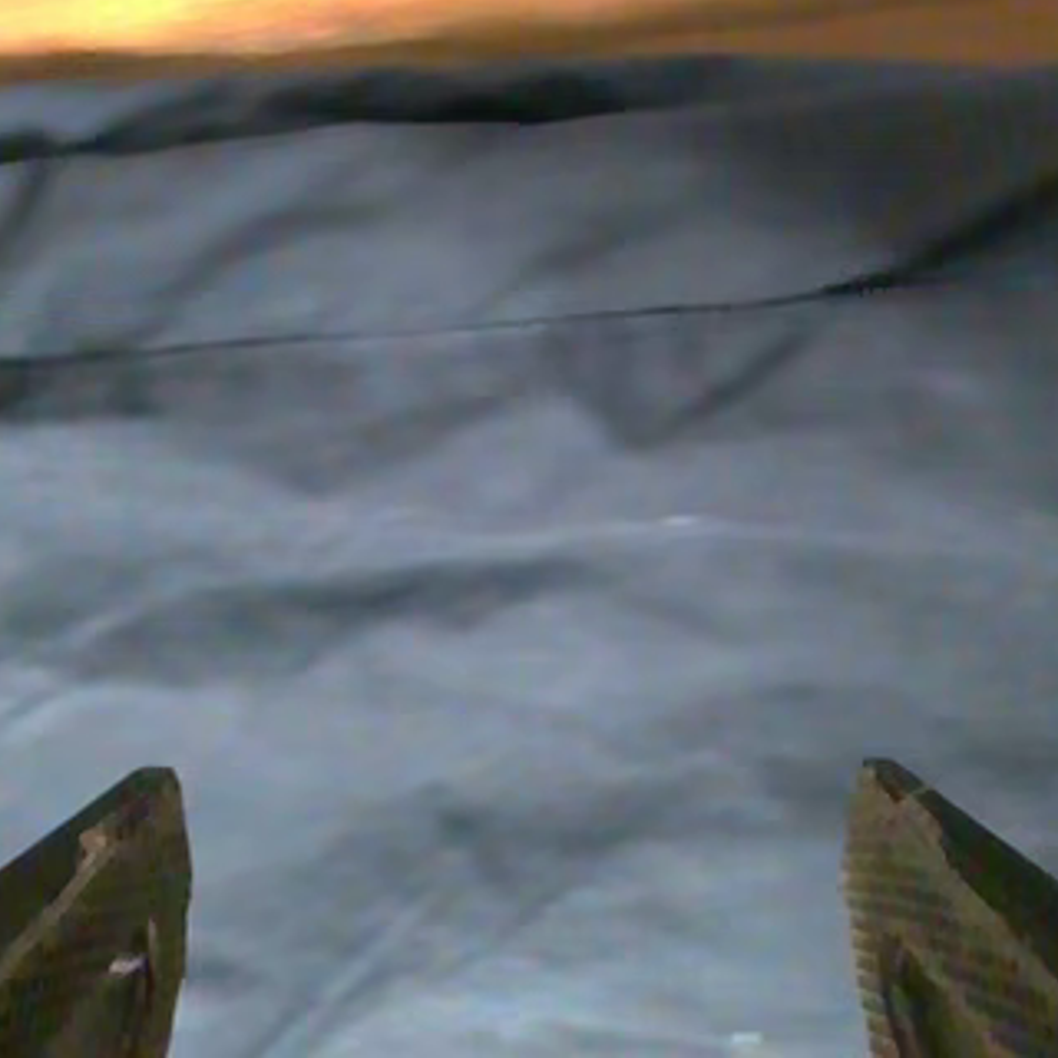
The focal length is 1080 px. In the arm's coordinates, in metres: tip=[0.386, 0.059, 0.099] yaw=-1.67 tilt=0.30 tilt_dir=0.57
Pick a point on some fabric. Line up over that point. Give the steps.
Fabric: at (553, 497)
Where the gripper would land: (622, 530)
Error right in the image ≈ -0.014 m
Error up in the image ≈ 0.006 m
Image right, in the arm's axes = (cos(yaw), sin(yaw)) = (cos(-1.67), sin(-1.67)) = (-0.099, -0.995)
Image up, in the arm's axes = (-sin(yaw), cos(yaw)) = (0.995, -0.099)
Move = error right × image right + error up × image up = -0.014 × (-0.099, -0.995) + 0.006 × (0.995, -0.099) = (0.007, 0.013) m
New position = tip + move = (0.386, 0.059) + (0.007, 0.013) = (0.393, 0.072) m
Distance to move = √(0.007² + 0.013²) = 0.015 m
Lined up to begin with (within 0.02 m)? 0.015 < 0.02, so yes
